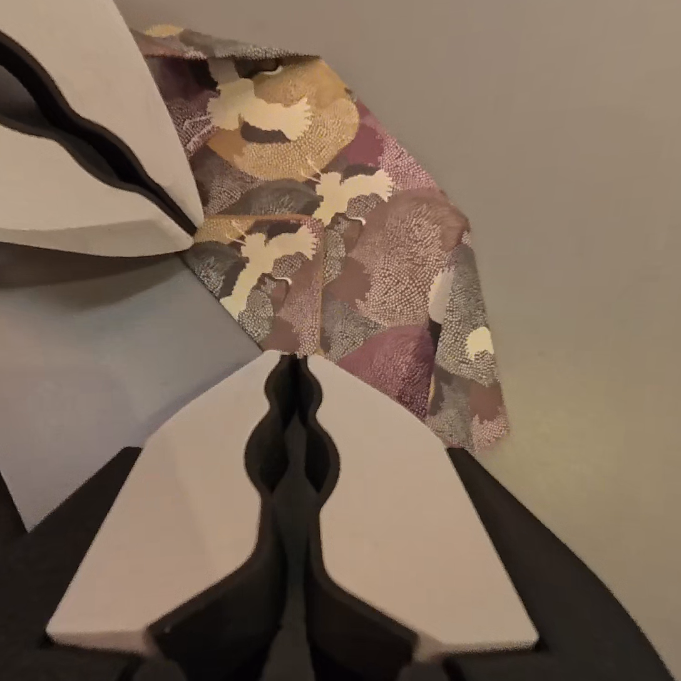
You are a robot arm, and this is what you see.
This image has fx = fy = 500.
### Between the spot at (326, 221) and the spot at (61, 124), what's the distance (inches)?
2.8

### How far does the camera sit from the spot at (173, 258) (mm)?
150

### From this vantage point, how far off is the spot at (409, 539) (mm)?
75

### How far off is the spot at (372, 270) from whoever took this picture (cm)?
15.4

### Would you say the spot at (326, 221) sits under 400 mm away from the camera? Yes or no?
yes

